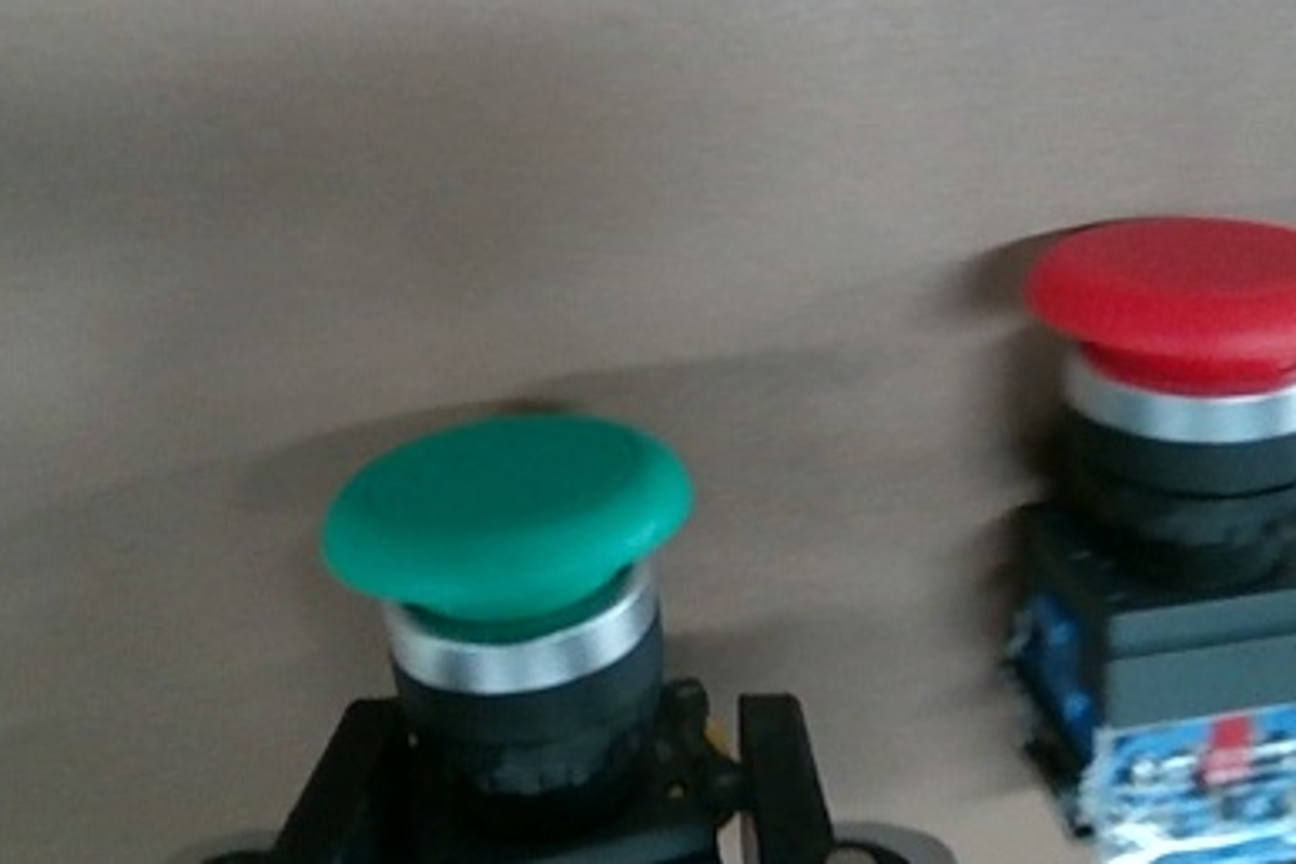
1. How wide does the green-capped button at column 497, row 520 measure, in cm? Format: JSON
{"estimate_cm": 3.7}
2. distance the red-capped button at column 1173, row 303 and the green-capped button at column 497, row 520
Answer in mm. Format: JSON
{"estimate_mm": 74}
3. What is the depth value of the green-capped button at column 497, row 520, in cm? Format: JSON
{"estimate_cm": 12.6}
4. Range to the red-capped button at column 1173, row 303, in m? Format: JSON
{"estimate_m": 0.137}
